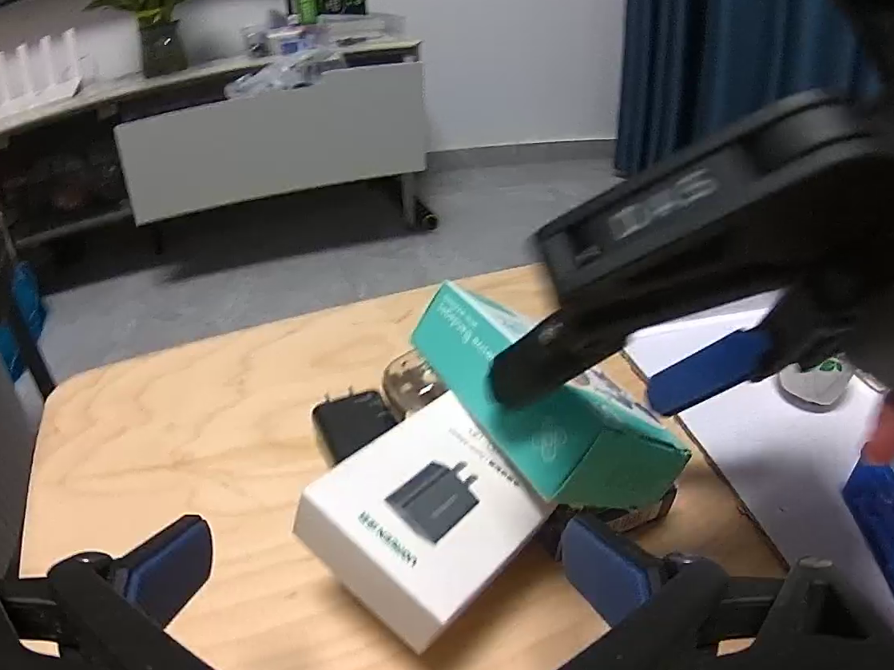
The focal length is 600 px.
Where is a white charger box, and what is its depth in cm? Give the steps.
Pixel: (424, 513)
Endpoints: (360, 450), (489, 581)
Span in the image = √((489 − 360)² + (581 − 450)²) = 184 px
True span ≈ 5.7 cm
Depth = focal length × true span ÷ span in the image = 600 × 5.7 ÷ 184 = 18.6 cm
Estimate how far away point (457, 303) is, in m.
0.226
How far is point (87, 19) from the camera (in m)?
1.097
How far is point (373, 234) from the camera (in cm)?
135.0
